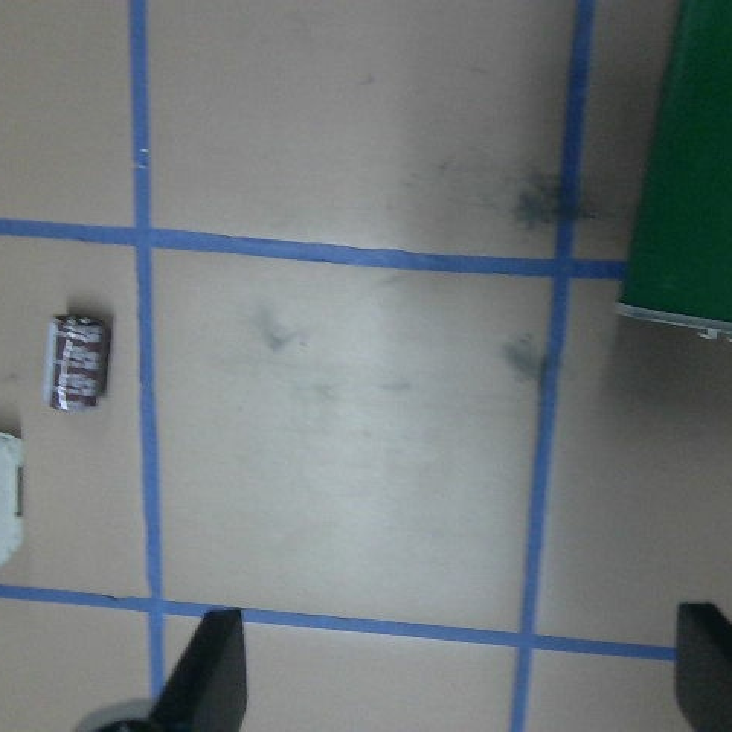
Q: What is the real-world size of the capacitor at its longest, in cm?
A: 5.8 centimeters
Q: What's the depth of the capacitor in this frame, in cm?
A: 42.0 centimeters
